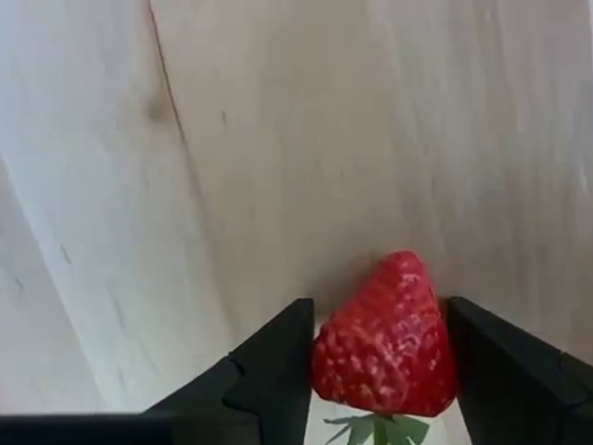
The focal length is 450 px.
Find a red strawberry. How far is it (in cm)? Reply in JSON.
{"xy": [383, 371], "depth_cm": 8.9}
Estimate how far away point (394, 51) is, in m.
0.093
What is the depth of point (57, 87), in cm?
9.9
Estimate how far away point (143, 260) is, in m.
0.110
